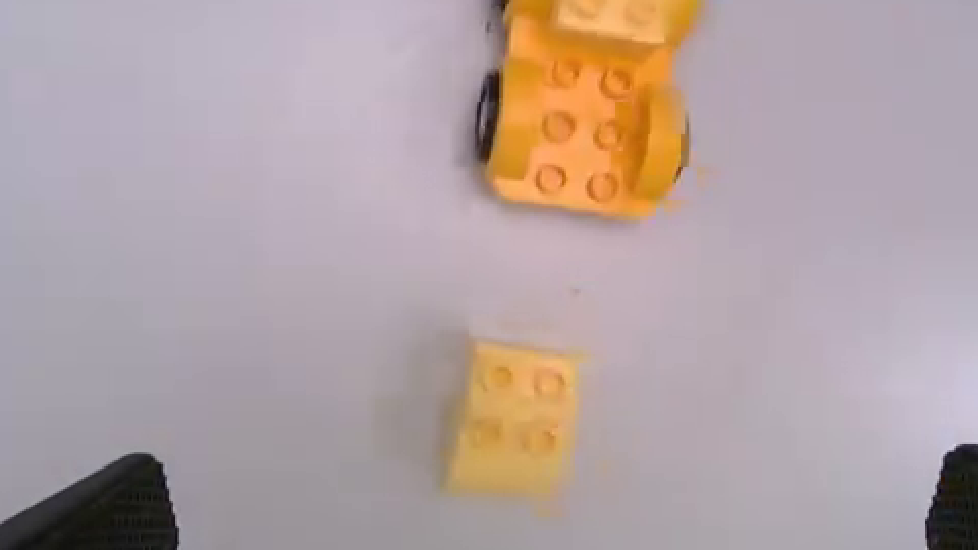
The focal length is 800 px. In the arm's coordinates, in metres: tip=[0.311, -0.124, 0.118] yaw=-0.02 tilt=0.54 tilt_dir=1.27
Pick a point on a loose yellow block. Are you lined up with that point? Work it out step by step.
Loose yellow block: pixel (518, 420)
Where the gripper would land: (479, 355)
Error right in the picture ~ 0.011 m
Error up in the picture ~ -0.020 m
Picture right, in the arm's axes = (cos(yaw), sin(yaw)) = (cos(-0.02), sin(-0.02)) = (1.000, -0.020)
Picture up, in the arm's axes = (-sin(yaw), cos(yaw)) = (0.020, 1.000)
Move = error right * picture right + error up * picture up = 0.011 * (1.000, -0.020) + (-0.020) * (0.020, 1.000) = (0.011, -0.020) m
Target = tip + move = (0.311, -0.124) + (0.011, -0.020) = (0.322, -0.144) m
Length of the move = sqrt(0.011**2 + (-0.020)**2) = 0.023 m
Lined up (within 0.02 m)? 0.023 >= 0.02, so no
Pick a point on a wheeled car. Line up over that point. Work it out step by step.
Wheeled car: pixel (585, 100)
Where the gripper would land: (479, 355)
Error right in the picture ~ 0.033 m
Error up in the picture ~ 0.075 m
Picture right, in the arm's axes = (cos(yaw), sin(yaw)) = (cos(-0.02), sin(-0.02)) = (1.000, -0.020)
Picture up, in the arm's axes = (-sin(yaw), cos(yaw)) = (0.020, 1.000)
Move = error right * picture right + error up * picture up = 0.033 * (1.000, -0.020) + 0.075 * (0.020, 1.000) = (0.035, 0.074) m
Target = tip + move = (0.311, -0.124) + (0.035, 0.074) = (0.346, -0.050) m
Length of the move = sqrt(0.035**2 + 0.074**2) = 0.082 m
Lined up to begin with (within 0.02 m)? 0.082 >= 0.02, so no
